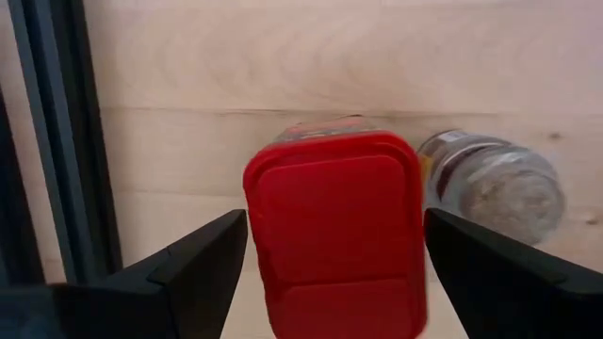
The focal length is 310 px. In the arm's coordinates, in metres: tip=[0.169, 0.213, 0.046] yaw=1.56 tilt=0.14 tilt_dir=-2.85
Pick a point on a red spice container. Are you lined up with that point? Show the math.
Red spice container: pixel (332, 180)
Going straight down, the gripper lands at: (332, 225)
Offset right in the picture ~ -0.002 m
Offset up in the picture ~ 0.024 m
Picture right, in the arm's axes = (cos(yaw), sin(yaw)) = (cos(1.56), sin(1.56)) = (0.011, 1.000)
Picture up, in the arm's axes = (-sin(yaw), cos(yaw)) = (-1.000, 0.011)
Move = offset right * picture right + offset up * picture up = -0.002 * (0.011, 1.000) + 0.024 * (-1.000, 0.011) = (-0.024, -0.002) m
Goal = tip + move = (0.169, 0.213) + (-0.024, -0.002) = (0.145, 0.211) m
Distance to move = sqrt((-0.024)**2 + (-0.002)**2) = 0.024 m
Lined up (within 0.02 m)? 0.024 >= 0.02, so no
